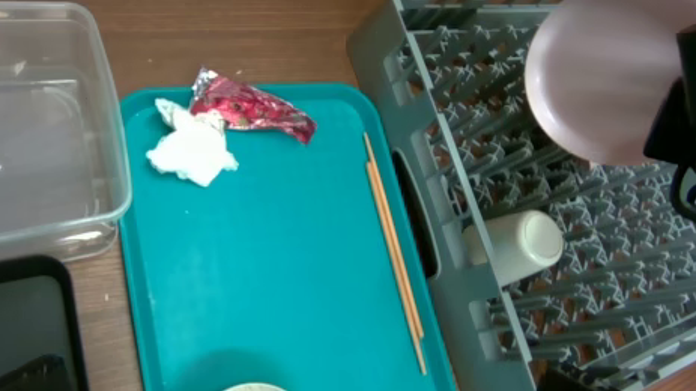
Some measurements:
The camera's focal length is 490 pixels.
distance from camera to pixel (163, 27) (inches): 20.6
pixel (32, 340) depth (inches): 14.8
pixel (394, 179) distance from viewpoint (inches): 22.5
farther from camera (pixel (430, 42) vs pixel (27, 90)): pixel (430, 42)
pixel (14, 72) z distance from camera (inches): 16.5
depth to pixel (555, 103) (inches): 21.3
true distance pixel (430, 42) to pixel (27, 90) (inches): 18.3
